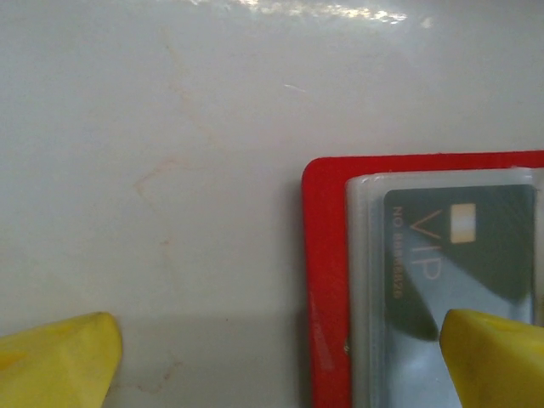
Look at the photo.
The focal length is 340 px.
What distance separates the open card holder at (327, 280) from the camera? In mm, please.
Its depth is about 94 millimeters.

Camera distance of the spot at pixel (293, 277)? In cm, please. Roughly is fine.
It's roughly 10 centimeters from the lens.

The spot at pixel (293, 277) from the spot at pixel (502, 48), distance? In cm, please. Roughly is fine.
About 10 centimeters apart.

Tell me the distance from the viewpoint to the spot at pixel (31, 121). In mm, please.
Roughly 87 millimeters.

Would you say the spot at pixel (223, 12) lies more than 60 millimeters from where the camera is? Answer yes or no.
yes

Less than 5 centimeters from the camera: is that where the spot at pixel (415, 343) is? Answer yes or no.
no

